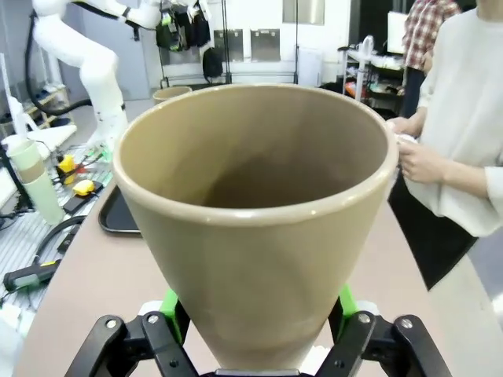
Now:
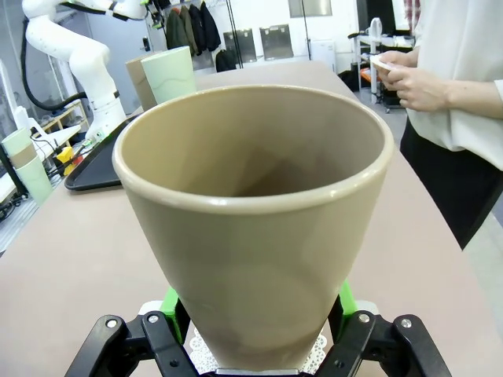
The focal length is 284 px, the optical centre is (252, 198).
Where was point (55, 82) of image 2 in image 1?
[41, 64]
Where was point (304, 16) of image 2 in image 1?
[296, 23]
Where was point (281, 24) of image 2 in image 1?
[272, 28]
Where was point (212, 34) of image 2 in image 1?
[203, 31]
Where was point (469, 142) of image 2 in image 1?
[453, 212]
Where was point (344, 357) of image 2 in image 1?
on the gripper
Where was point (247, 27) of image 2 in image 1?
[238, 28]
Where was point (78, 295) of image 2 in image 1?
hidden
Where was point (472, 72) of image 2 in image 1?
[469, 155]
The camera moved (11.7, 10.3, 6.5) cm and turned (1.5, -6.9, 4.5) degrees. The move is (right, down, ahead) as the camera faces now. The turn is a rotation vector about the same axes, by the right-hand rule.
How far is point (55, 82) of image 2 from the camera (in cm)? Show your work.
Same point in image 1: (41, 64)
Lens distortion: too large to triangulate
Depth by eye ≈ 290.0 cm
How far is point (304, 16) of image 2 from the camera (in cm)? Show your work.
Same point in image 1: (296, 23)
Lens distortion: too large to triangulate
Depth by eye ≈ 345.5 cm
